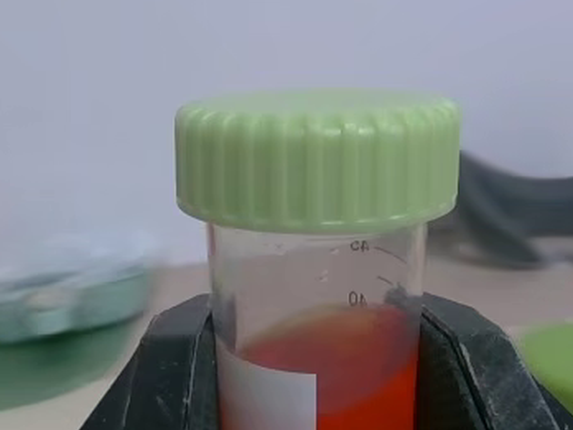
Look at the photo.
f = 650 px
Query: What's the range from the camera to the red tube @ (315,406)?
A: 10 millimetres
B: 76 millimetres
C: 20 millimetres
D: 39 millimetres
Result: B
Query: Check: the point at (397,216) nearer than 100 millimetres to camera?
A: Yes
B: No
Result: A
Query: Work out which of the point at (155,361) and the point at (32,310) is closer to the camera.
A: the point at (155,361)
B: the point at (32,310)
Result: A
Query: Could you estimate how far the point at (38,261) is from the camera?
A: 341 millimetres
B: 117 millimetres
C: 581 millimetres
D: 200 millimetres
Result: C
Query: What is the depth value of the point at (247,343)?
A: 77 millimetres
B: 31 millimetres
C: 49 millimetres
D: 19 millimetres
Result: A
